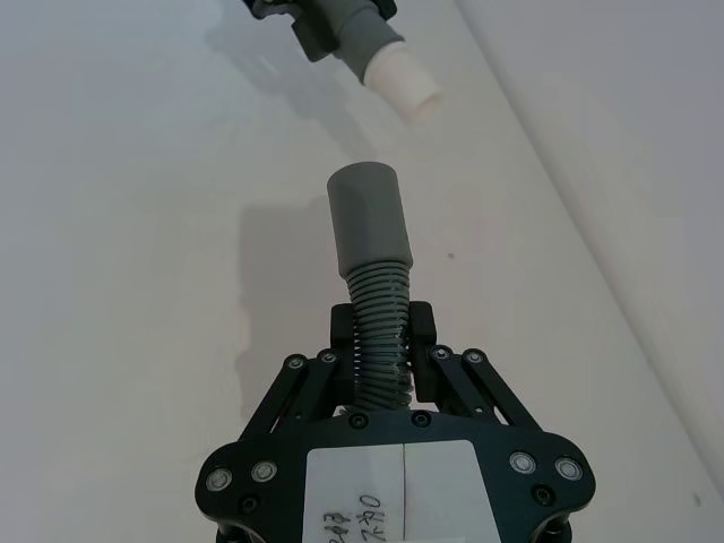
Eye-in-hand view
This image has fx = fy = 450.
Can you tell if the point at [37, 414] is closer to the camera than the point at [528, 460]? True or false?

False

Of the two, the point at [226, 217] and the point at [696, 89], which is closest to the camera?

point at [226, 217]

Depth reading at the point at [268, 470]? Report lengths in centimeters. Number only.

10

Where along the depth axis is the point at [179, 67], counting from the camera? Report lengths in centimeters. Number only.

30

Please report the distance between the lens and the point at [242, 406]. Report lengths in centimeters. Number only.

24

